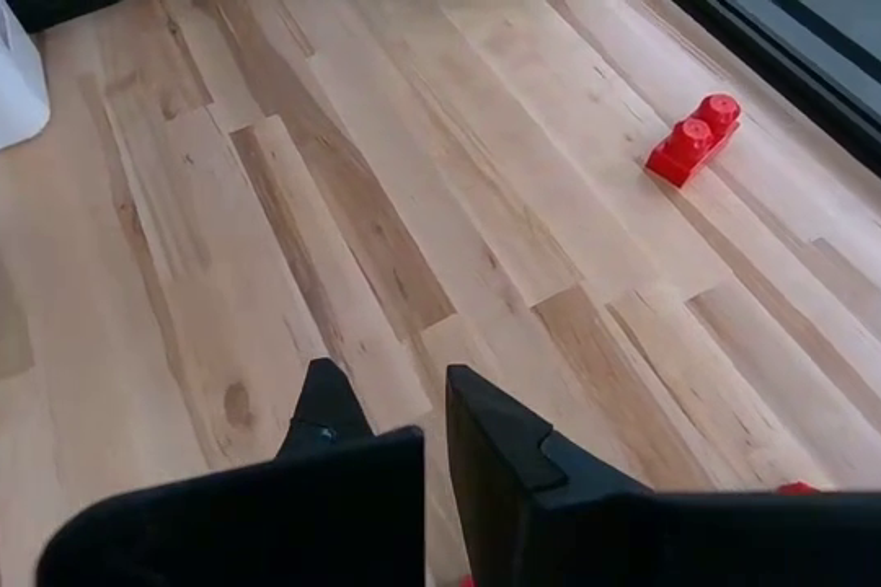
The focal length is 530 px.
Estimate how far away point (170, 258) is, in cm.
38.6
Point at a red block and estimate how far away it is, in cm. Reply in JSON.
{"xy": [699, 137], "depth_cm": 35.9}
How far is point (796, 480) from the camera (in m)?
0.297
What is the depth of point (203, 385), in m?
0.343
